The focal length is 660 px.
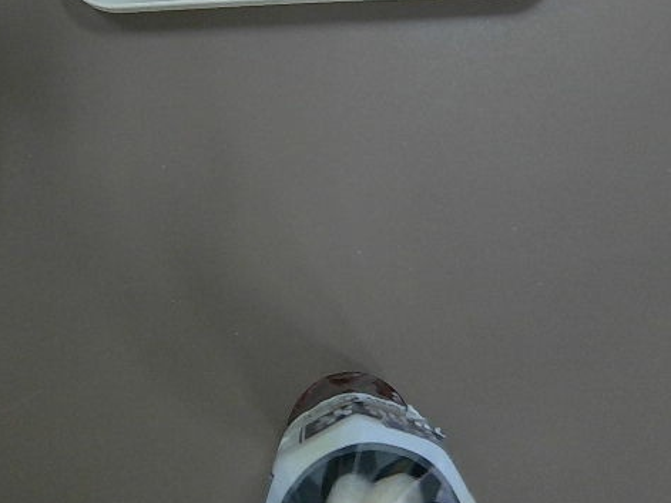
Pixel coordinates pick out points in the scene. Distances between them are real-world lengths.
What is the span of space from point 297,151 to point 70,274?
14.5cm

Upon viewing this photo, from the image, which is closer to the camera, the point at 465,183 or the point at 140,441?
the point at 140,441

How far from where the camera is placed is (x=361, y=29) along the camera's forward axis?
1.312 ft

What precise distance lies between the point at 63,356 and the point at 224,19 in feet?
0.714

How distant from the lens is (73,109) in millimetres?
386

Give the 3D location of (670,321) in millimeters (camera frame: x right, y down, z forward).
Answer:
(188, 39, 375)

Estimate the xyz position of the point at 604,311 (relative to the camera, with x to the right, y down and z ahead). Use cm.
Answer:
(15.1, 3.3, 37.5)

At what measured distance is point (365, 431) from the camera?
0.221m

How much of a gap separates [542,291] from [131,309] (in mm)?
229

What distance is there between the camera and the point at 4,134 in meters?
0.382

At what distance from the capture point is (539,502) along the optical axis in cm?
35.7

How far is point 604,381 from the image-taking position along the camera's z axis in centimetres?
36.9

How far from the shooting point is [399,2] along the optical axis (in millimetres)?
404

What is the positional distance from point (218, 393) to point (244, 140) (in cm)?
14.5

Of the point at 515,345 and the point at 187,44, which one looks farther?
the point at 187,44

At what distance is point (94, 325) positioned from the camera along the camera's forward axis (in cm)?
36.5

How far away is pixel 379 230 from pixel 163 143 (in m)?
0.136

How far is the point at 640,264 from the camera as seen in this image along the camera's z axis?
380 mm

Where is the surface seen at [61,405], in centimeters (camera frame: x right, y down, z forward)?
(-14.7, 8.3, 35.8)

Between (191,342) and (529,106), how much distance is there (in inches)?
9.45
